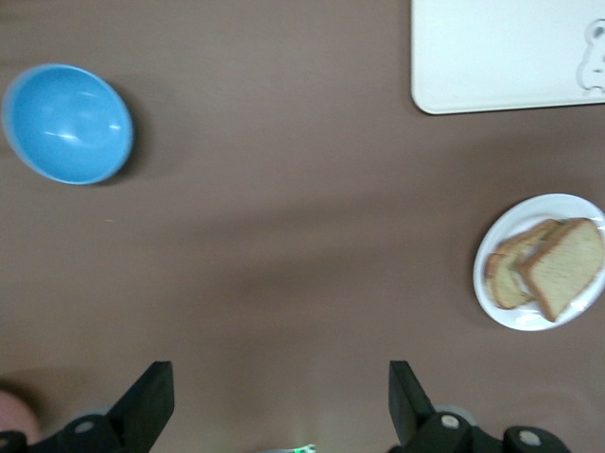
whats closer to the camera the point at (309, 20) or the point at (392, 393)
The point at (392, 393), it seems.
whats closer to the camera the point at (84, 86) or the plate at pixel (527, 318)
The point at (84, 86), it seems.
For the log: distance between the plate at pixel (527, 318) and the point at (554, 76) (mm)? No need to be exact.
About 365 mm, straight-line.
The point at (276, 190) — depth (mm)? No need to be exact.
About 519 mm from the camera.
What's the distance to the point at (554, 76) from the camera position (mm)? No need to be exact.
I'd say 515 mm.
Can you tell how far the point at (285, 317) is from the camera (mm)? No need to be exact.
568 mm.
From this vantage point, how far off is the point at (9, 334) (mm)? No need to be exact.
The camera is 532 mm from the point at (9, 334).
